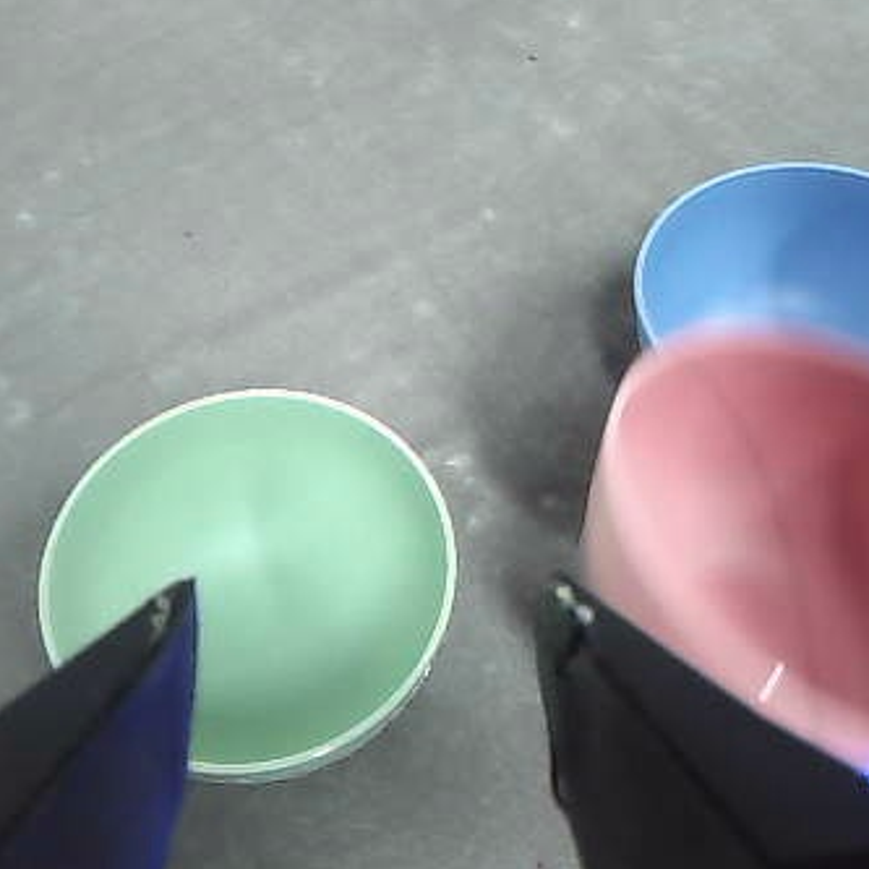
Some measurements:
Operator: Measure the gap from the fingertips to the green bowl at [272, 494].
Robot: ~36.1 centimeters
